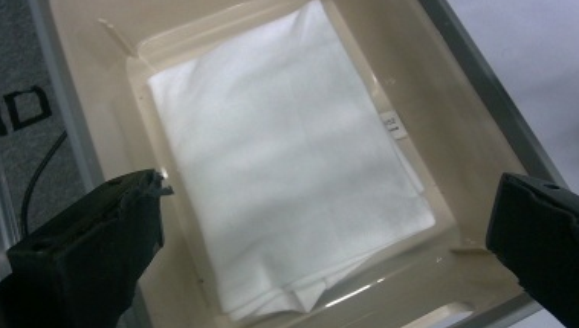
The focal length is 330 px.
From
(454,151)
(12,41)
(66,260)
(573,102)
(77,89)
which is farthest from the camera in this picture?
(12,41)

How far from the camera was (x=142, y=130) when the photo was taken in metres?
0.235

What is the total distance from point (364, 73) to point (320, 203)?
4.52 inches

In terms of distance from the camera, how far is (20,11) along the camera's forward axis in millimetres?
1071

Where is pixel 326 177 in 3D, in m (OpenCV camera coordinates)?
(0.023, 0.009, 0.204)

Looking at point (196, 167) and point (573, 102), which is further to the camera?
point (573, 102)

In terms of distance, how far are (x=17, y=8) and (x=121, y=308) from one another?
55.38 inches

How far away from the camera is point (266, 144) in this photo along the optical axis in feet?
0.680

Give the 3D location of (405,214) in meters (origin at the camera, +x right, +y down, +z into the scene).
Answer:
(0.068, 0.030, 0.193)

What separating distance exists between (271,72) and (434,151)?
12.2 cm

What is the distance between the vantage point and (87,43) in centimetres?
20.7

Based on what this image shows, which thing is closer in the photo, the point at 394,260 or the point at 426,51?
the point at 426,51

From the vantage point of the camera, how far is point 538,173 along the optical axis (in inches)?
5.93

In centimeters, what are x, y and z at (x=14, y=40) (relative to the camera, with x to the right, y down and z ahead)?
(-85.6, -38.5, 104.5)

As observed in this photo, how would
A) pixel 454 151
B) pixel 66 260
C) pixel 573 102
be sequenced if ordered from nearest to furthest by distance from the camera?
pixel 66 260, pixel 454 151, pixel 573 102

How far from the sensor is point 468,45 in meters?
0.167

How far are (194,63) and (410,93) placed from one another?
14.9cm

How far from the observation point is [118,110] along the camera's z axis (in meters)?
0.209

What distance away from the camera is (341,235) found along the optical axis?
0.196 metres

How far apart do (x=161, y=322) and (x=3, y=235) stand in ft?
3.429

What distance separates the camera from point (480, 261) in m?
0.200

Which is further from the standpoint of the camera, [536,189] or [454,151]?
[454,151]

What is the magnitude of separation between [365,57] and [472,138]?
4.32 inches
